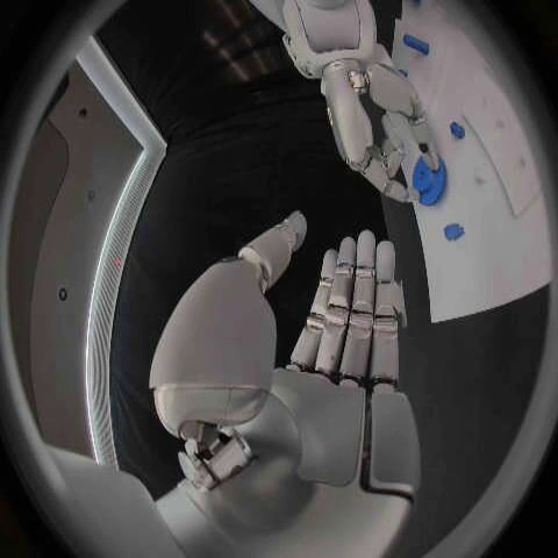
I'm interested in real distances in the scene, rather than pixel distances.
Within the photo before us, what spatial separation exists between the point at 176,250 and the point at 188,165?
690mm

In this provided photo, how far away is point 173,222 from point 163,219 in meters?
0.15

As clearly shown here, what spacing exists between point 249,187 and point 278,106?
83.3 centimetres

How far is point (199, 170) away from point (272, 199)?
0.72 metres

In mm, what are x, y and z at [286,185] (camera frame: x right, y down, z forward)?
(27, -396, 790)

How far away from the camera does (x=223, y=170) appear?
0.95m

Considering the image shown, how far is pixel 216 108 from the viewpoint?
109.8 cm

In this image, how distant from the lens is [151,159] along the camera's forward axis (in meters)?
1.12

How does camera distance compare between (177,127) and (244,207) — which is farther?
(177,127)

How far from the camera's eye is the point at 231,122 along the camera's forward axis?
44.79 inches

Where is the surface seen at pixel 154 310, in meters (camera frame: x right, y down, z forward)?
(-0.753, 0.154, 0.750)

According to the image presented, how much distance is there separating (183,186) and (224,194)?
46.7 cm

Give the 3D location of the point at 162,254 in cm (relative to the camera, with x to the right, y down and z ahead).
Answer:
(-77.3, -12.7, 85.2)

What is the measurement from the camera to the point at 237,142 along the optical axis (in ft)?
3.35

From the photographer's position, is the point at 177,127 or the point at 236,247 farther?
the point at 177,127

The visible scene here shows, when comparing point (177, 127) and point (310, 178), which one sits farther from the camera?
point (177, 127)

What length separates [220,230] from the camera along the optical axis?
2.630 ft

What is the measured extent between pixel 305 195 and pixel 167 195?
109.2cm

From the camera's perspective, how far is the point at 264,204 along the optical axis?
31.00 inches

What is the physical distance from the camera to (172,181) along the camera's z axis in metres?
1.07

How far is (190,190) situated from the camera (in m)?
0.97
